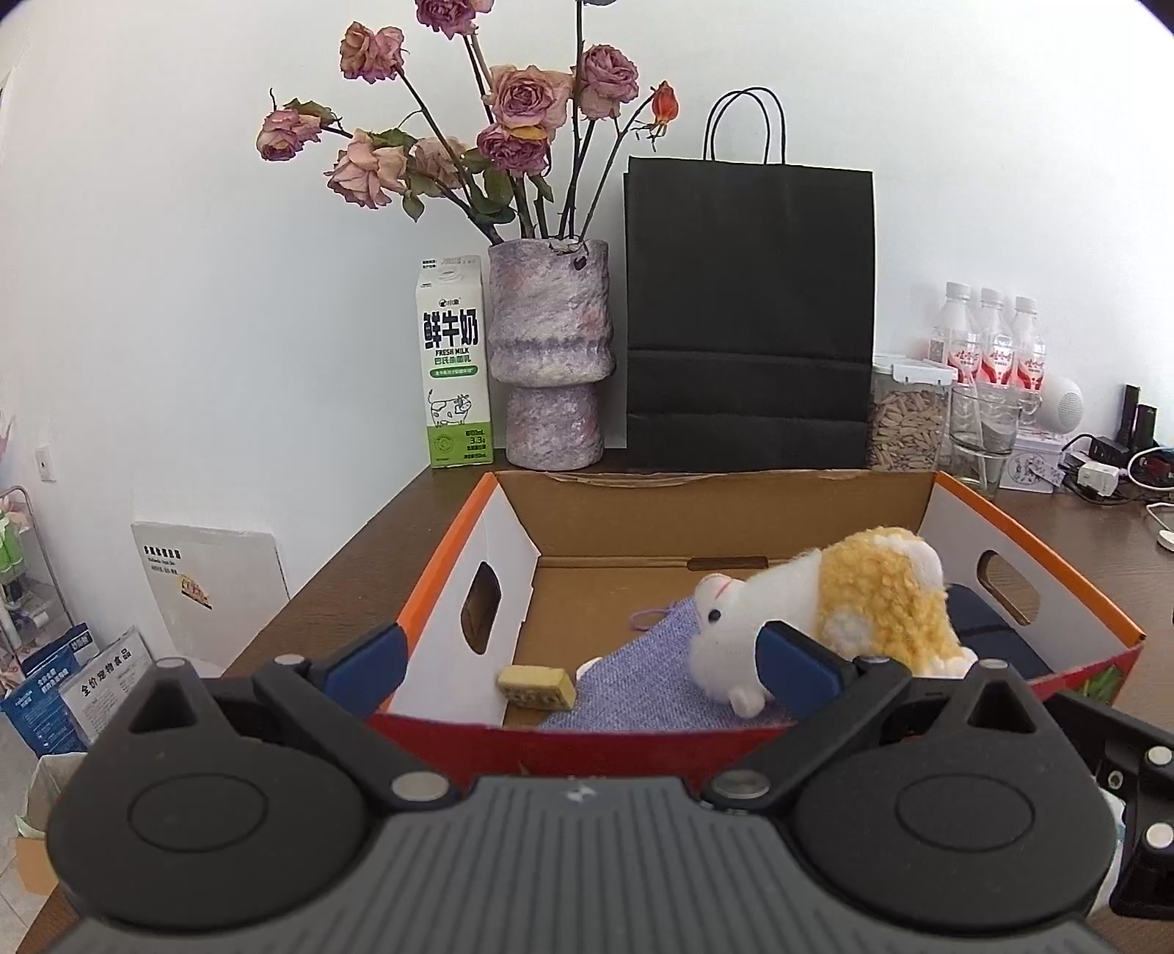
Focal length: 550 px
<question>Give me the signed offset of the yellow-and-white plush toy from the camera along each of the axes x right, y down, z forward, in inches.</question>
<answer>(4.2, 1.5, 7.2)</answer>
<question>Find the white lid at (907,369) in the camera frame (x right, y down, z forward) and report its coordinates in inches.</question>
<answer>(13.3, -5.0, 19.3)</answer>
